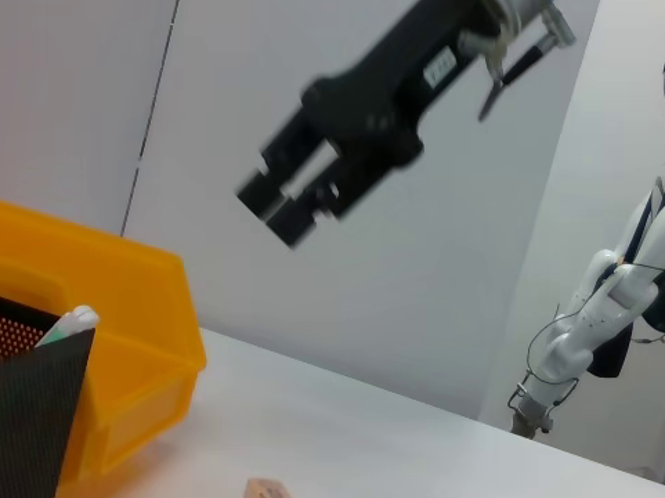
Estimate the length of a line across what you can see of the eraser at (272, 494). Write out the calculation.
Actual size ≈ 2.7 cm
Endpoints: (244, 494), (289, 494)
Apparent size = 289 − 244 = 45 px
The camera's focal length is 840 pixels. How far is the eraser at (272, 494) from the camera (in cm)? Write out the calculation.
Depth = focal length × actual size / apparent size = 840 × 2.7 / 45 = 50.4 cm
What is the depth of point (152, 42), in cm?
84.3
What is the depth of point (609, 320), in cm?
180.2
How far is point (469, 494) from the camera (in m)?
0.593
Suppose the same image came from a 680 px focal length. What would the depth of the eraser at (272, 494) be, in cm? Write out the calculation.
Depth = focal length × actual size / apparent size = 680 × 2.7 / 45 = 40.8 cm
